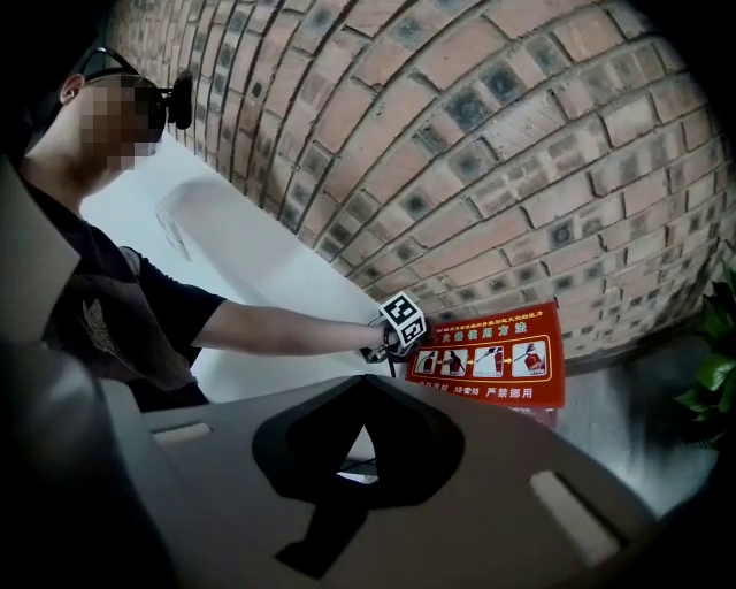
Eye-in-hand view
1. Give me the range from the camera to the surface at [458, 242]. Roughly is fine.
29 cm
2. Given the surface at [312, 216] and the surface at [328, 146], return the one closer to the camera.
The surface at [328, 146]
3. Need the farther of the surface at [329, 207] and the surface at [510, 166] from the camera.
The surface at [329, 207]
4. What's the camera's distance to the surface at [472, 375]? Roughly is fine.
31 cm
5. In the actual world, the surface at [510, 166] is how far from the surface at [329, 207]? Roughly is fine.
32 cm
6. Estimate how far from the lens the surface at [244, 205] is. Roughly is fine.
38 cm
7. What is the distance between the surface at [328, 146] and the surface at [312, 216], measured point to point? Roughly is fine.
16 cm
